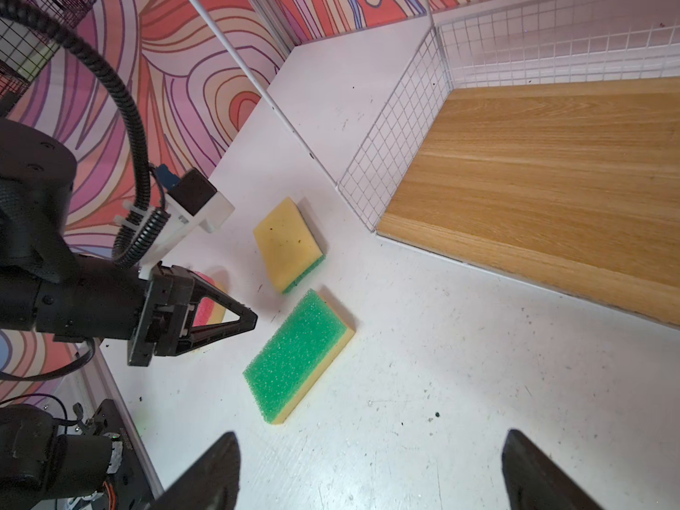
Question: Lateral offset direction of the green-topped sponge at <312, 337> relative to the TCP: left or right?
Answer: left

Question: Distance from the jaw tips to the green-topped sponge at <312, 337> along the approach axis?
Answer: 19.0 cm

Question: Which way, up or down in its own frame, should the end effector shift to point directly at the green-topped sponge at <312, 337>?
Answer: down

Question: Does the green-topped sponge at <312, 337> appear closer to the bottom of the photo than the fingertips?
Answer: no

